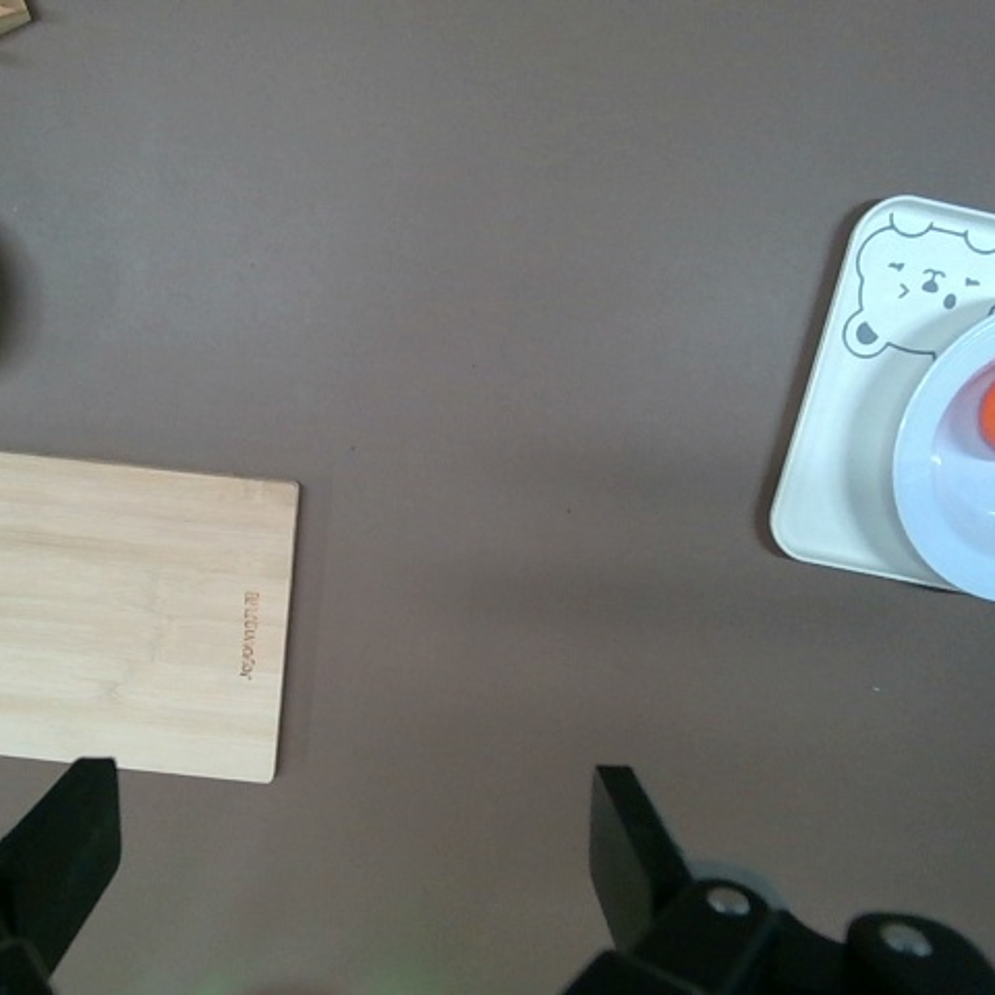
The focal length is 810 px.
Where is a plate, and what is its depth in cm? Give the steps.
Location: (977, 508)
Edges: (977, 324), (977, 595)
Apparent size = 595 − 324 = 271 px
True size ≈ 20.5 cm
Depth = focal length × true size ÷ apparent size = 810 × 20.5 ÷ 271 = 61.3 cm
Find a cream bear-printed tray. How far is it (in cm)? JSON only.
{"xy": [931, 268], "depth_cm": 57.2}
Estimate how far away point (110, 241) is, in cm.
56.4
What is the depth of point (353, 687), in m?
0.63
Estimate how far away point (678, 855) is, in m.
0.12
